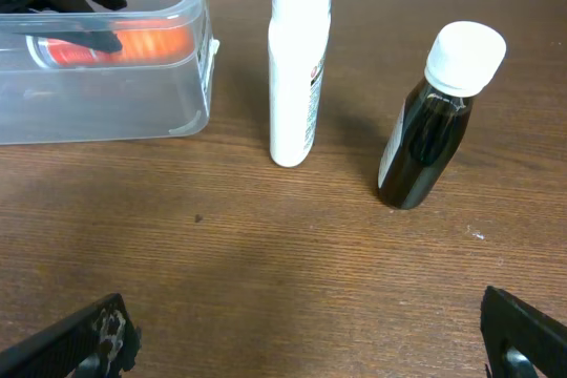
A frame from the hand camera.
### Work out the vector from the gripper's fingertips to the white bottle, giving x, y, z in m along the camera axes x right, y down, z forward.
(0.008, -0.097, 0.084)

